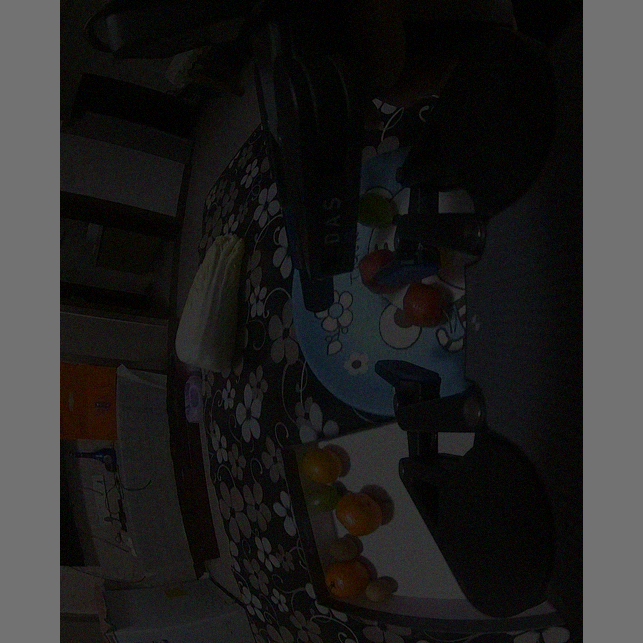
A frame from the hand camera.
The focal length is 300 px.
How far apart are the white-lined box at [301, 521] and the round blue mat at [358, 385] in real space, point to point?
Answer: It's about 0.144 meters.
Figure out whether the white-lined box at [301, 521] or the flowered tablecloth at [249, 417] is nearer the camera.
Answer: the white-lined box
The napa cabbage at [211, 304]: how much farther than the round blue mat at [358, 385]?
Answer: Estimated 0.166 meters.
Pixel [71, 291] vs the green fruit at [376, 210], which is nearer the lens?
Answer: The green fruit at [376, 210], it seems.
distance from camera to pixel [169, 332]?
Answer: Estimated at 2.095 meters.
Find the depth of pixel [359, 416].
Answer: Close to 0.251 meters.
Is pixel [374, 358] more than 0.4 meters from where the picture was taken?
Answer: No.
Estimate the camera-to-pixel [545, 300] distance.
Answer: I'd say 0.041 meters.
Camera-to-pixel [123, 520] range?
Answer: The camera is 1.295 meters from pixel [123, 520].
